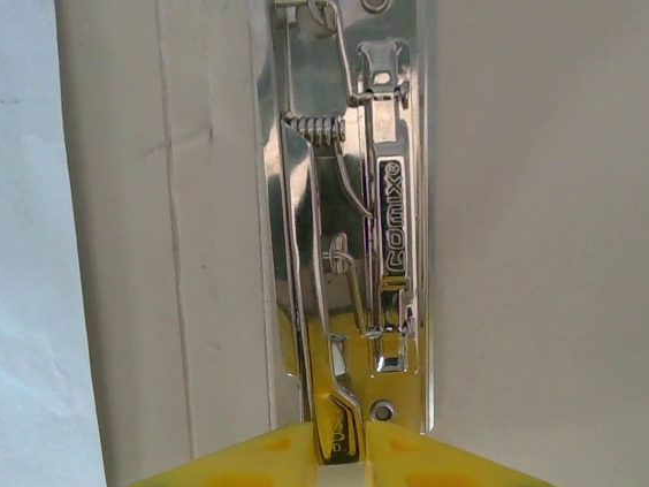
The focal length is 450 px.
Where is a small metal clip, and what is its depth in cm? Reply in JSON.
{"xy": [344, 144], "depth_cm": 9.1}
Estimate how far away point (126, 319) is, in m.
0.10
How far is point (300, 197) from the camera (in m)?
0.09
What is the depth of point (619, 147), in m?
0.10
